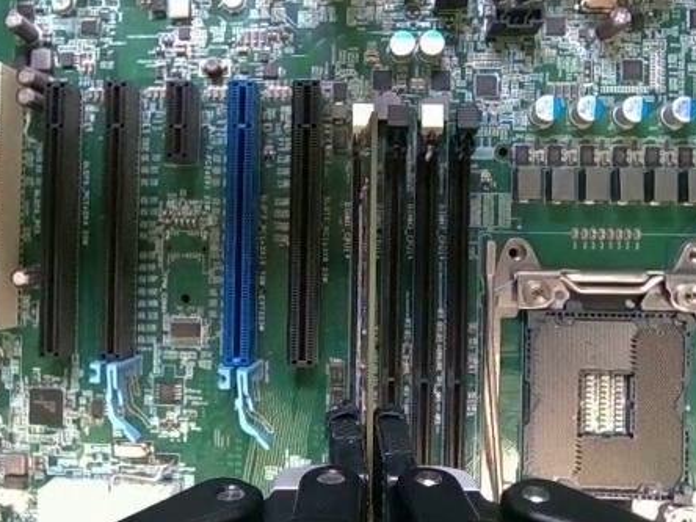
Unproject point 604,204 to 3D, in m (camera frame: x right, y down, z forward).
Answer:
(0.081, -0.018, 0.200)

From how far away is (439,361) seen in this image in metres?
0.197

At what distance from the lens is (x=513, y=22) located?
7.72 inches

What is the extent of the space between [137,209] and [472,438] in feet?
0.430

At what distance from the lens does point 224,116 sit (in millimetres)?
202

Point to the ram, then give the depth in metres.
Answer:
[366,265], 0.195 metres

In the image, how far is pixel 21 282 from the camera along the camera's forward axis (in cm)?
19.1

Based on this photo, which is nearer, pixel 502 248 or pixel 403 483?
pixel 403 483

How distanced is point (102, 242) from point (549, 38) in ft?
0.524

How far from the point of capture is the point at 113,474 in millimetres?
202

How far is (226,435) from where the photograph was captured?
201 mm

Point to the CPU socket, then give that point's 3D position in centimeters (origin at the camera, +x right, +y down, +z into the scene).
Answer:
(599, 391), at (7.9, 4.1, 19.8)

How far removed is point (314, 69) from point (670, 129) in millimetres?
115

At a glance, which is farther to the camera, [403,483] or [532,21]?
[532,21]

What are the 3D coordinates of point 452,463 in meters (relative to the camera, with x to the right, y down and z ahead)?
(0.032, 0.063, 0.195)

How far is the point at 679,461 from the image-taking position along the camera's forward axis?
0.646 feet

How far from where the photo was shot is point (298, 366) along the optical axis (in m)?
0.194

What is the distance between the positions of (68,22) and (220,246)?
3.65 inches
